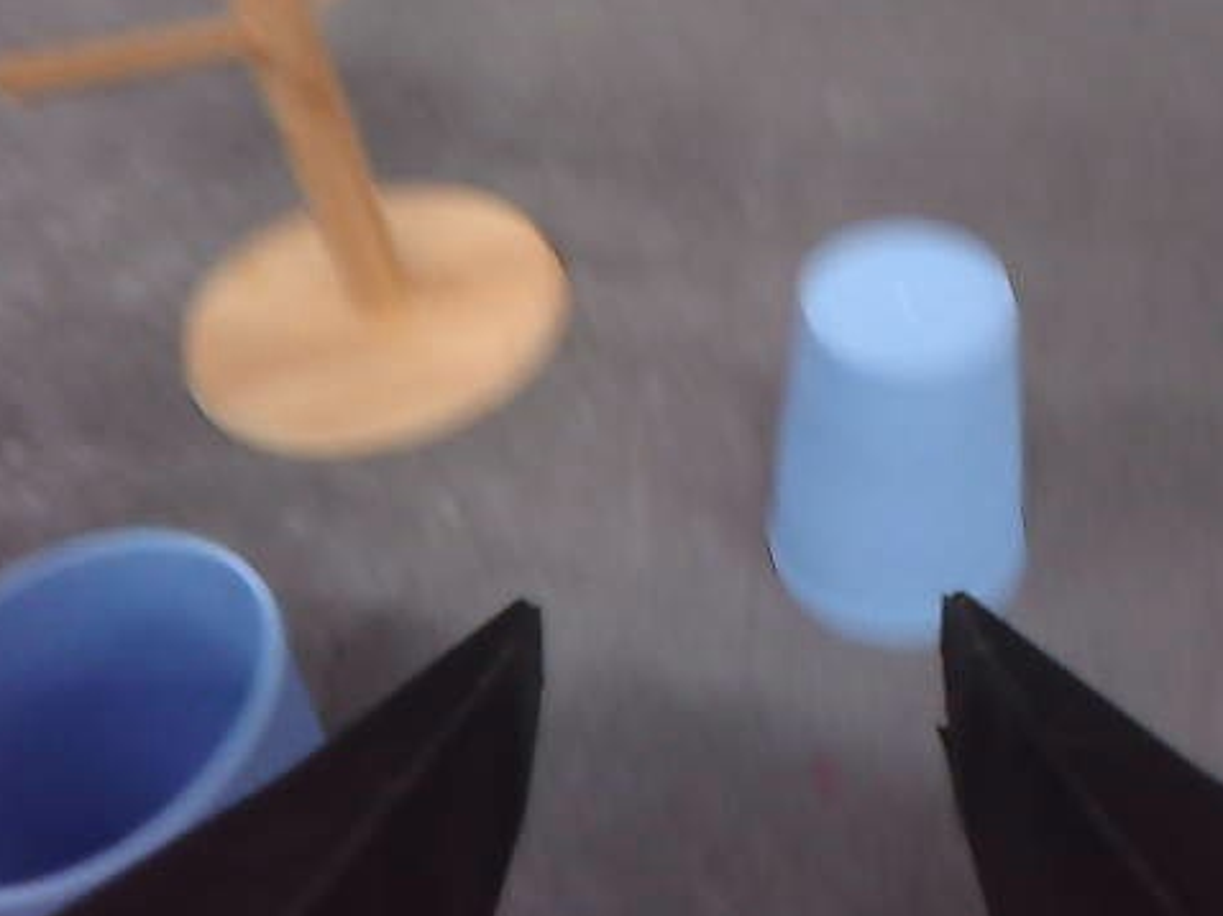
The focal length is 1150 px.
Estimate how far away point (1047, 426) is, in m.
0.412
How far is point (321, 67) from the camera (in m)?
0.376
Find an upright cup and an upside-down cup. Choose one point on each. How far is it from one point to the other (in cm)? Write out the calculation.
Upright cup: at (80, 710), depth: about 28.0 cm
Upside-down cup: at (899, 426), depth: about 30.2 cm
Gap in the image plane: about 21.1 cm
Depth gap = 30.2 - 28.0 = 2.2 cm
Total distance = sqrt(gap in the image plane^2 + depth gap^2) = sqrt(21.1^2 + 2.2^2) = 21.2 cm
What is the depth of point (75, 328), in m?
0.485
